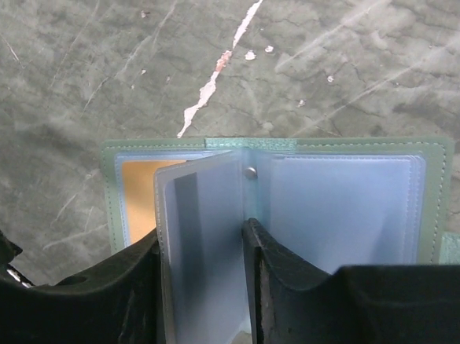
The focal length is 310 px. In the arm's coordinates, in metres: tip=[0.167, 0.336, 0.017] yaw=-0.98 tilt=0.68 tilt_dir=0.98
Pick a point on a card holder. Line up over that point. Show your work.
Card holder: at (344, 204)
Spot straight below the gripper: (217, 221)
Offset right in the picture ≈ 0.056 m
Offset up in the picture ≈ 0.014 m
Picture right, in the arm's axes = (cos(yaw), sin(yaw)) = (cos(-0.98), sin(-0.98)) = (0.557, -0.830)
Picture up, in the arm's axes = (-sin(yaw), cos(yaw)) = (0.830, 0.557)
Move = offset right * picture right + offset up * picture up = 0.056 * (0.557, -0.830) + 0.014 * (0.830, 0.557) = (0.043, -0.039) m
Target = tip + move = (0.167, 0.336) + (0.043, -0.039) = (0.210, 0.297) m
Length of the move = sqrt(0.043^2 + (-0.039)^2) = 0.058 m
Lined up already (within 0.02 m)? 0.058 >= 0.02, so no
